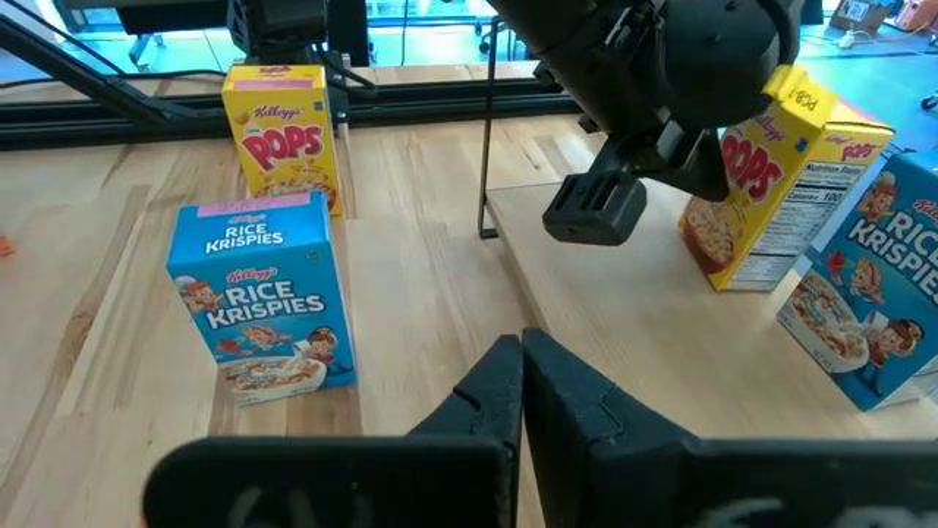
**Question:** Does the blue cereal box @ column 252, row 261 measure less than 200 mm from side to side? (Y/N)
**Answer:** Y

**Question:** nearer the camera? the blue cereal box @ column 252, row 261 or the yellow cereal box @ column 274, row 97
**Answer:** the blue cereal box

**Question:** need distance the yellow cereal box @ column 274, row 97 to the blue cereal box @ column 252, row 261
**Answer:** 7.2 in

